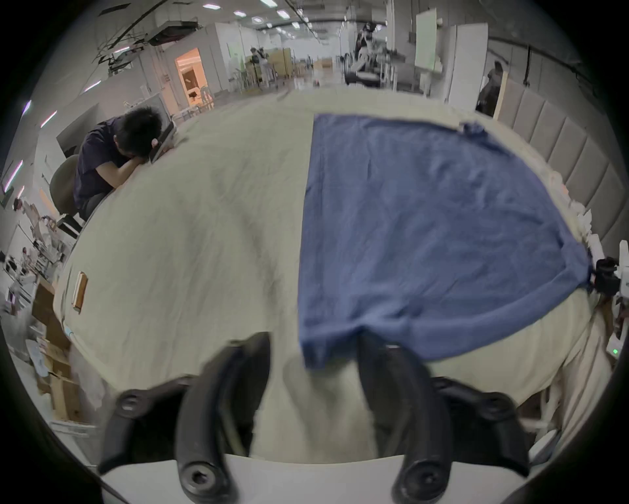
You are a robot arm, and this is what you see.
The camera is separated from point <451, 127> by 0.362 m.
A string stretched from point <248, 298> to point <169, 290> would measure 0.098 m.
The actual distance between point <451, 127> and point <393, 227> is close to 0.496 m.
